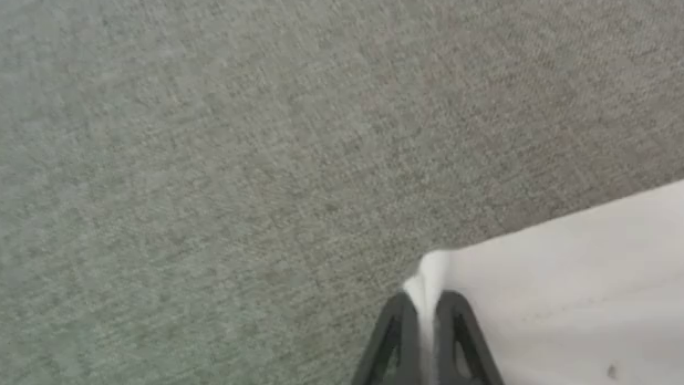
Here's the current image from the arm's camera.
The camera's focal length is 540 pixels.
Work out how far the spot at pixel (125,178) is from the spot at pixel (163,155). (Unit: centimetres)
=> Roughly 1.0cm
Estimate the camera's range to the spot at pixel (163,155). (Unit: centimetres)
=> Roughly 13.6cm
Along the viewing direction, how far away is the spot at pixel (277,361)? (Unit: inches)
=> Roughly 4.3in
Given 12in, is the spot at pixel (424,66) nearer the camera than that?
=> Yes
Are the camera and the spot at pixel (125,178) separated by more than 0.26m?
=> No
